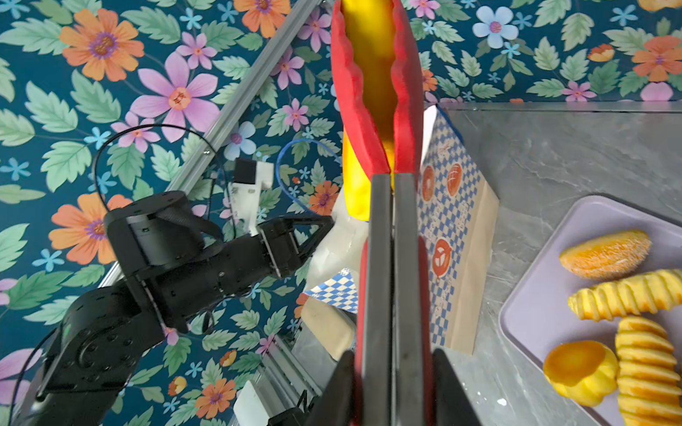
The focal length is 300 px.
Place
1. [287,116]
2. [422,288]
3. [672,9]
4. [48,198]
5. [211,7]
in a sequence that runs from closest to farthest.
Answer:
[422,288]
[672,9]
[48,198]
[211,7]
[287,116]

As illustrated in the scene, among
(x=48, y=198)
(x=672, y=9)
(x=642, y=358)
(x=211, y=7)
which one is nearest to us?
(x=642, y=358)

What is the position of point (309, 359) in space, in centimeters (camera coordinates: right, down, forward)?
(-6.4, 31.9, 73.0)

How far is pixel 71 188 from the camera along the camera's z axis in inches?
22.13

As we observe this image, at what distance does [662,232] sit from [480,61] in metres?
0.45

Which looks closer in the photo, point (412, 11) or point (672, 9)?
point (672, 9)

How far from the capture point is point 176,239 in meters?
0.32

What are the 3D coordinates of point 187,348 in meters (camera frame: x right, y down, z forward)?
(-0.323, 0.275, 0.730)

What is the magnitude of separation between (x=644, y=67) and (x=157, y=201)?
714 millimetres

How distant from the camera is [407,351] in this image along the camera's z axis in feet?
0.24

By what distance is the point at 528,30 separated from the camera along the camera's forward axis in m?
0.48

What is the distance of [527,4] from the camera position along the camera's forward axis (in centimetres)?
44.1

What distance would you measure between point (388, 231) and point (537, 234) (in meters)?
0.51

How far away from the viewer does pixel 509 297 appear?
46.3 cm

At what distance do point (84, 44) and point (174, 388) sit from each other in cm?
63.7

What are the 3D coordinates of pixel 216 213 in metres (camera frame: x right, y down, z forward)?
(-0.260, -0.001, 0.698)

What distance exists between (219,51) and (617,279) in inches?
30.70

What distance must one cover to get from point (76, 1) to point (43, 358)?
0.48m

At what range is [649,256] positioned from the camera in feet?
1.17

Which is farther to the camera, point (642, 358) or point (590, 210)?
point (590, 210)

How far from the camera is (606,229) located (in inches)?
15.91

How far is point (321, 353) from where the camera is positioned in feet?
2.33

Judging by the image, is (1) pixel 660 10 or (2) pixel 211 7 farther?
(2) pixel 211 7
